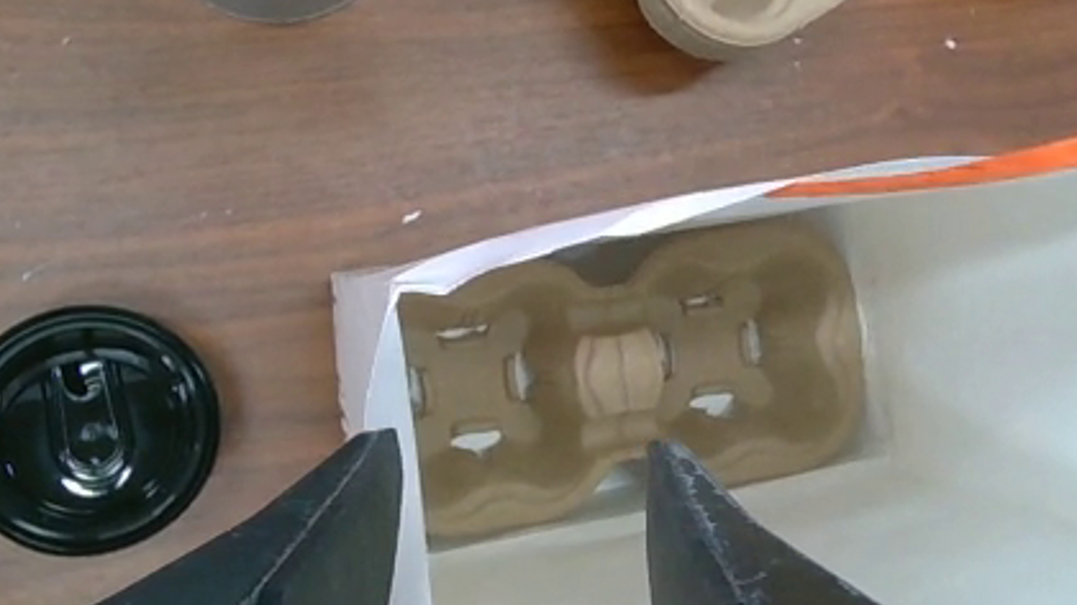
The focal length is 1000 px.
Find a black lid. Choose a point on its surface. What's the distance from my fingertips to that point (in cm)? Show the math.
Where the fingertips would meet: pixel (520, 458), depth ≈ 14.8 cm
Black lid: pixel (83, 419), depth ≈ 36.9 cm
Forward = object depth − fingertip depth = 36.9 − 14.8 = 22.1 cm
Right of the fingertips ≈ -17.5 cm
Down from the fingertips ≈ 2.3 cm
Total distance = √(forward² + right² + down²) = √(22.1² + (-17.5)² + 2.3²) = 28.3 cm
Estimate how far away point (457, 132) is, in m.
0.427
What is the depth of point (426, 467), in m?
0.415
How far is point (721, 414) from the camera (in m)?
0.448
